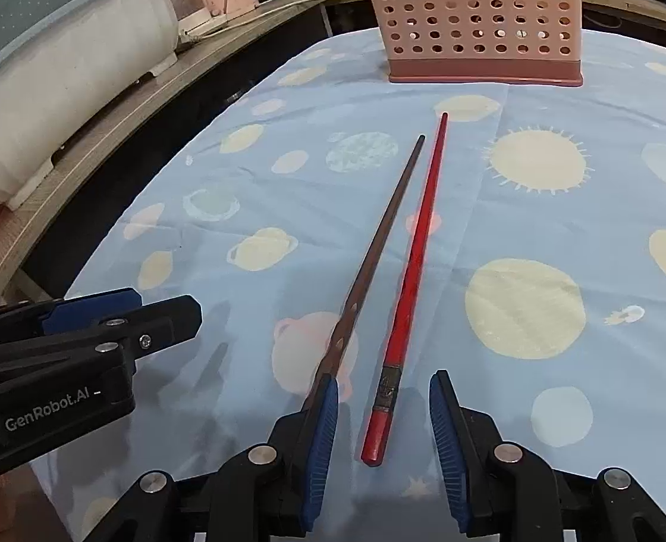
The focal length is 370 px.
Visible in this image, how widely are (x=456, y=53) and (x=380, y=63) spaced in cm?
11.8

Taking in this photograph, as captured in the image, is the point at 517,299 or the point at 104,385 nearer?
the point at 104,385

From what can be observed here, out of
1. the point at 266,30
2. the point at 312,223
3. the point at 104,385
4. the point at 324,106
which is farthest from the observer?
the point at 266,30

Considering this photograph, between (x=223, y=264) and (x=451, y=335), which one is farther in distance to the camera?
(x=223, y=264)

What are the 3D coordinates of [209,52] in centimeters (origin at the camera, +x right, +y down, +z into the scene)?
(-17.9, -29.9, 42.3)

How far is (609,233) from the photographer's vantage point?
0.481 ft

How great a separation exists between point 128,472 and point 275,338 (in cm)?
11.1

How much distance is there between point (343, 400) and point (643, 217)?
0.592 ft

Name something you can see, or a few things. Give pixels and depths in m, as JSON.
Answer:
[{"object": "brown chopstick", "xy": [375, 251], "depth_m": 0.187}, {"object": "pink basket", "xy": [476, 12], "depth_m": 0.232}]

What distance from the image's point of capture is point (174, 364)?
18.4 cm

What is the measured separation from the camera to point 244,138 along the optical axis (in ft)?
1.08

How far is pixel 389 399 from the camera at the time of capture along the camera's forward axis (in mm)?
133

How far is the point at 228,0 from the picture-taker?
624mm

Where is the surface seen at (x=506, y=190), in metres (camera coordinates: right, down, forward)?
(0.095, -0.046, 0.185)

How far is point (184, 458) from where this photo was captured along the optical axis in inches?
5.79

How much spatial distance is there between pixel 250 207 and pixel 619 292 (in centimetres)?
22.7

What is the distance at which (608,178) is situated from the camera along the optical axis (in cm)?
16.7

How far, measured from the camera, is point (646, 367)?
0.10 meters
